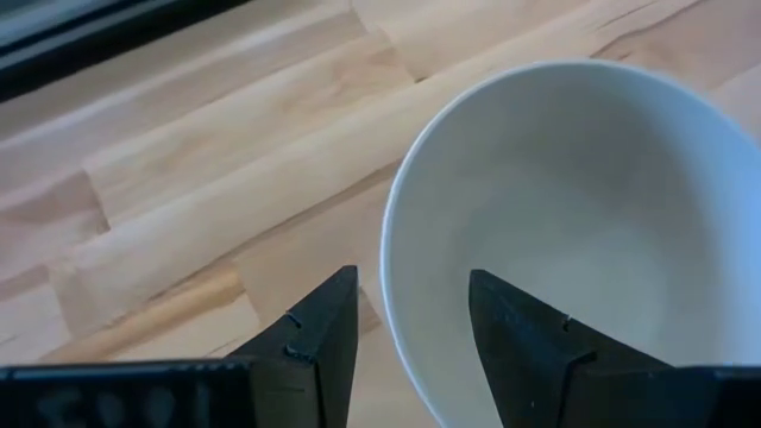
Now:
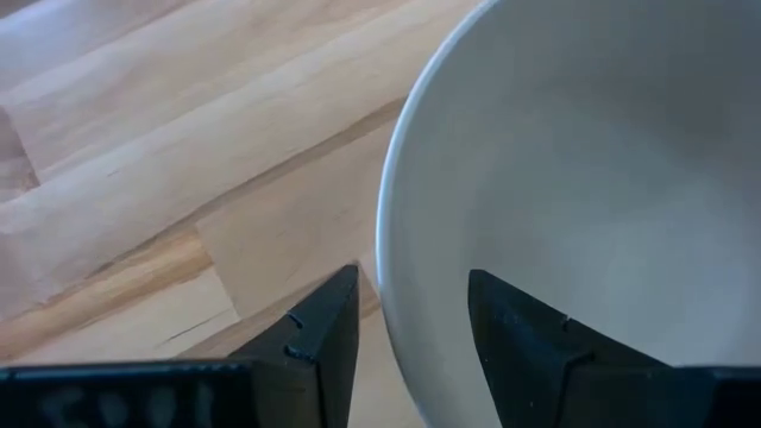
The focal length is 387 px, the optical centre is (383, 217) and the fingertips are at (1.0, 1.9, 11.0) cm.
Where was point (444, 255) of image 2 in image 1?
[430, 279]
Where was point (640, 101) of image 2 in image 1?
[570, 166]
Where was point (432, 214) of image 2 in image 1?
[420, 248]
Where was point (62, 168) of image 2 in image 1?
[128, 216]
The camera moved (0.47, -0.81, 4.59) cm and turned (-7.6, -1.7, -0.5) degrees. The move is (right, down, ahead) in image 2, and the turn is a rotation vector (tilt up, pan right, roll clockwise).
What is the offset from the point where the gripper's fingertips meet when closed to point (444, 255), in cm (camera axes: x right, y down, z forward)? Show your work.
Same point in image 1: (430, 279)
Lens distortion: small
With the camera's turn undone = (430, 279) rotated by (7.6, 1.7, 0.5) degrees = (441, 228)
Shift in y = 228 - 255 = -27 px
Pixels from centre = 228 - 217 = 11 px
Depth = (focal length · move down - pixels from centre · move ahead) / shift = (387 · (-0.81) - 11 · 4.59) / (-27) = (-313.47 - 50.49) / (-27) = -363.96 / (-27) = 13.5 cm
Right of the camera = (x - centre x) · depth / focal length = (444 - 383) · 13.5 / 387 = 2.1 cm
Down from the camera = (y - centre y) · depth / focal length = (255 - 217) · 13.5 / 387 = 1.3 cm
From the fingertips = (right, down, depth) - fingertips = (2.1, 1.3, 13.5) - (1.0, 1.9, 11.0) = (1.1, -0.6, 2.5) cm
Between the fingers? no
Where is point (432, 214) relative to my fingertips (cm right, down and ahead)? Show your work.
Same point in image 1: (420, 248)
Lens distortion: small
With the camera's turn undone = (420, 248) rotated by (7.6, 1.7, 0.5) degrees = (432, 197)
Shift in y = 197 - 214 = -17 px
Pixels from centre = 197 - 217 = -20 px
Depth = (focal length · move down - pixels from centre · move ahead) / shift = (387 · (-0.81) - (-20) · 4.59) / (-17) = (-313.47 - (-91.8)) / (-17) = -221.67 / (-17) = 13.0 cm
Right of the camera = (x - centre x) · depth / focal length = (432 - 383) · 13.0 / 387 = 1.6 cm
Down from the camera = (y - centre y) · depth / focal length = (214 - 217) · 13.0 / 387 = -0.1 cm
From the fingertips = (right, down, depth) - fingertips = (1.6, -0.1, 13.0) - (1.0, 1.9, 11.0) = (0.6, -2.0, 2.0) cm
Between the fingers? no
